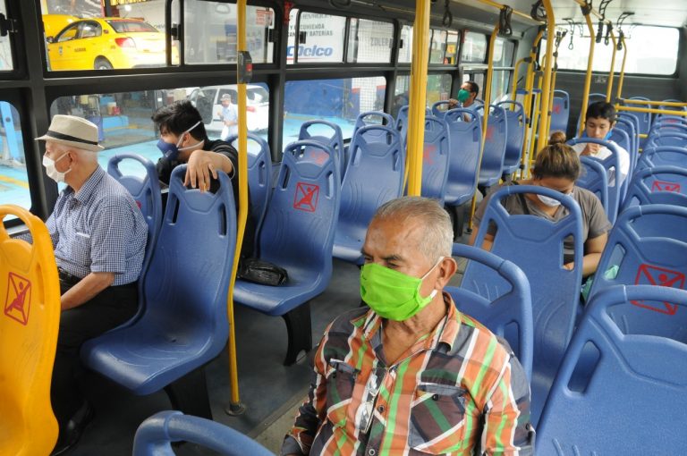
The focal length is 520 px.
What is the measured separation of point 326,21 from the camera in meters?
5.37

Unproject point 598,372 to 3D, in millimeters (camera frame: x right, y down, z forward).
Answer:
(642, 363, 1315)

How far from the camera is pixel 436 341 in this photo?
1.29m

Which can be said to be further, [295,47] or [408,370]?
[295,47]

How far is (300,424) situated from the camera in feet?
4.83

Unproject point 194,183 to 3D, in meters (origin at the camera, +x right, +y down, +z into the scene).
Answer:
(-0.70, -0.21, 2.46)

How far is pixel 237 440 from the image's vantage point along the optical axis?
29.5 inches

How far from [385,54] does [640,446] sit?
19.0 ft

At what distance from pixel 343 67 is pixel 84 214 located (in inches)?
151

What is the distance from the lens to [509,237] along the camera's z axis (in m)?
2.28

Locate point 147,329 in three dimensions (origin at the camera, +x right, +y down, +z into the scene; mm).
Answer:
(-930, 481, 2479)

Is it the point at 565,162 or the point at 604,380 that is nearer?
the point at 604,380

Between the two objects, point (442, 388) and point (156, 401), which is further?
point (156, 401)

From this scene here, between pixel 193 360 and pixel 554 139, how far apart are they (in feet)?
9.88

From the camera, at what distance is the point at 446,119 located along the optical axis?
5863mm

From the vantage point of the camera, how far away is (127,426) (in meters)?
2.52

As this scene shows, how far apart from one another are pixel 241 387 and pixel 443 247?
187 cm

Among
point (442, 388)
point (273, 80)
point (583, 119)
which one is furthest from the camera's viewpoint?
point (583, 119)

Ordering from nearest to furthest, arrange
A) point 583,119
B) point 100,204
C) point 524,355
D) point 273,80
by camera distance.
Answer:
point 524,355
point 100,204
point 273,80
point 583,119

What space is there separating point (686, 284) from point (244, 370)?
2222mm

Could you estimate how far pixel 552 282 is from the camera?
216 centimetres

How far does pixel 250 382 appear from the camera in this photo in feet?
9.50

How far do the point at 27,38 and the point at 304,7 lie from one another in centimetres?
270
